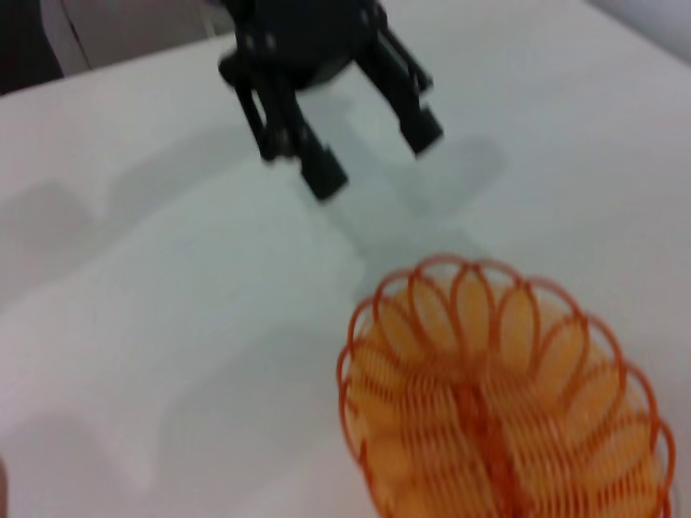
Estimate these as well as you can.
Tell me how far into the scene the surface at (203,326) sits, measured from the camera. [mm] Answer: 429
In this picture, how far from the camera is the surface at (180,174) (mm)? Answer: 550
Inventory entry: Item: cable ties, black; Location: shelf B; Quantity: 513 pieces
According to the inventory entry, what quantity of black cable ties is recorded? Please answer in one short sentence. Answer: The recorded quantity is 513 pieces.
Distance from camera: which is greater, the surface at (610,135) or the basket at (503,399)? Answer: surface at (610,135)
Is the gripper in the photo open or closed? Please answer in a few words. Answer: The gripper is open.
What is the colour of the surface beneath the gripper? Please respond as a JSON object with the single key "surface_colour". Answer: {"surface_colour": "white"}
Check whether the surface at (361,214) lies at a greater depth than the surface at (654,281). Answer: yes
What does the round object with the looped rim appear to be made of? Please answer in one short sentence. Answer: It appears to be made of woven plastic or wicker-like strands.
